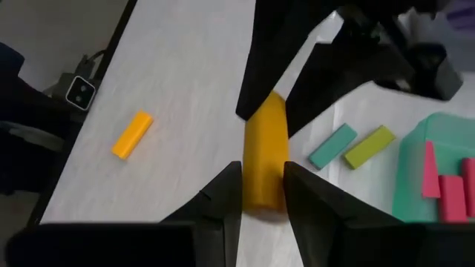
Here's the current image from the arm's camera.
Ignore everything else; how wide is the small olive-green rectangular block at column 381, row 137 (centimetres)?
2.4
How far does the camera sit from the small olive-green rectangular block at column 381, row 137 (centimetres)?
33.2
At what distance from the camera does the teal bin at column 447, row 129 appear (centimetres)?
31.4
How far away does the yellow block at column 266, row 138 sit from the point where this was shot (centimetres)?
11.8
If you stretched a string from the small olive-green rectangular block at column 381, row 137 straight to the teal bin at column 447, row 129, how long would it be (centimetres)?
8.0
